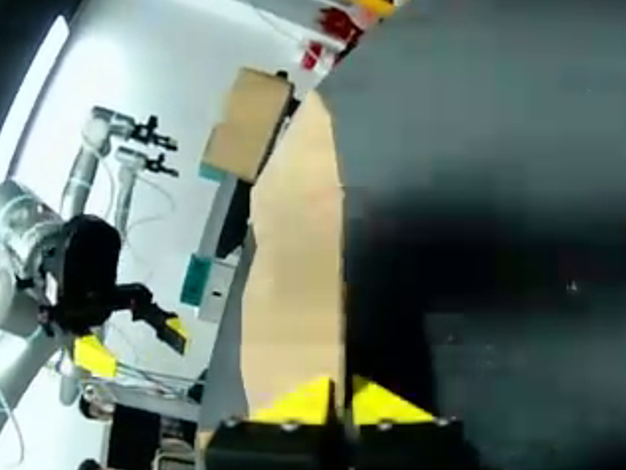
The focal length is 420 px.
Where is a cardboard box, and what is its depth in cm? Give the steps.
Position in the image: (240, 141)
Edge pixels: (228, 171), (268, 74)
Apparent size = sqrt((268 - 228)**2 + (171 - 74)**2) = 105 px
Real size ~ 34.7 cm
Depth = focal length * real size / apparent size = 420 * 34.7 / 105 = 138.8 cm
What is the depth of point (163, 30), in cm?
306.0
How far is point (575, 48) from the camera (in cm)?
15.9
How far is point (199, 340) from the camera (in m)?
2.965
